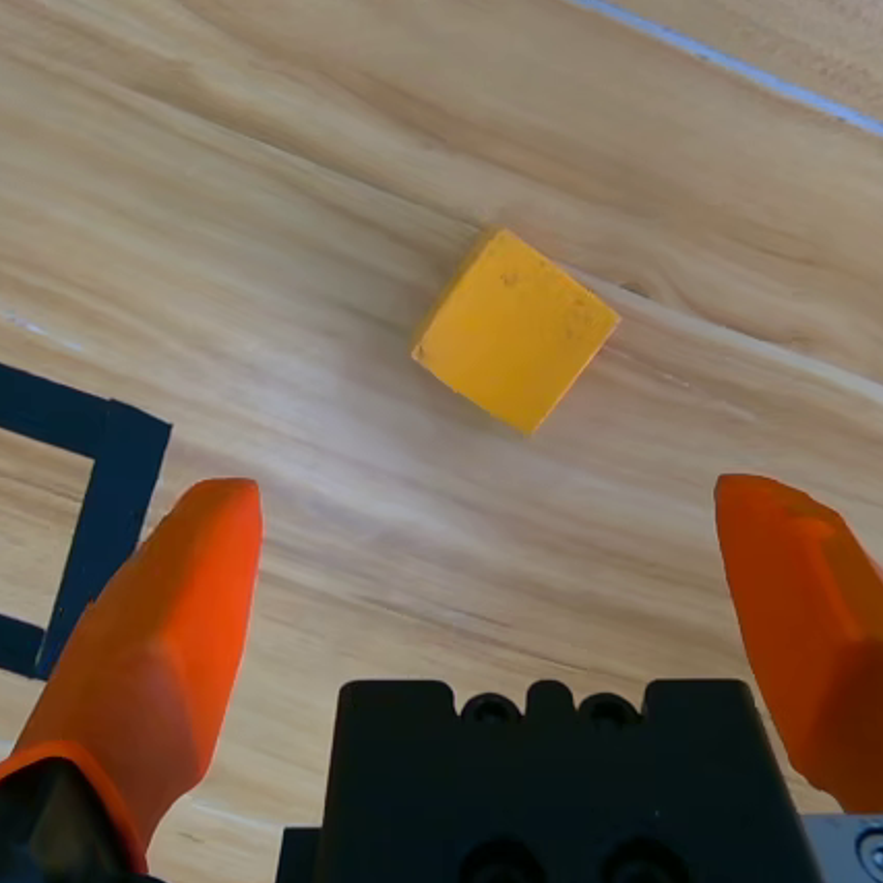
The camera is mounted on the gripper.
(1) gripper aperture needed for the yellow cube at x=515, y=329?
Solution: About 4.0 cm
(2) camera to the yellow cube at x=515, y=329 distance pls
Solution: About 20.4 cm
